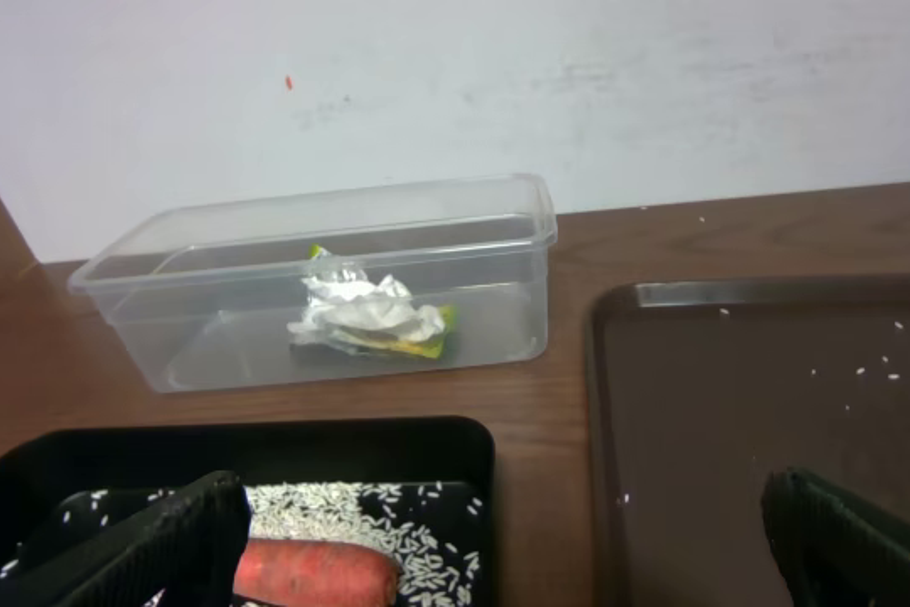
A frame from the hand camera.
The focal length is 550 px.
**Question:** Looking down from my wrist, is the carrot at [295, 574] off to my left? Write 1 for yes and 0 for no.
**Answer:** 1

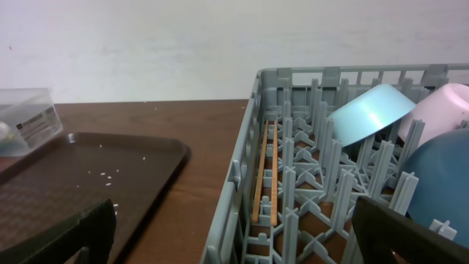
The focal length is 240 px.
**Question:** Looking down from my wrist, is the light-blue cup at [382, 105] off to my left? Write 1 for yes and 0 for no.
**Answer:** 0

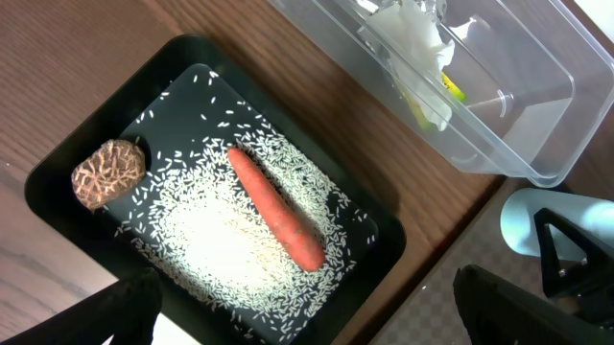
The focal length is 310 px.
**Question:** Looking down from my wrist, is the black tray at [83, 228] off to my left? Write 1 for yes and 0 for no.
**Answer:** 1

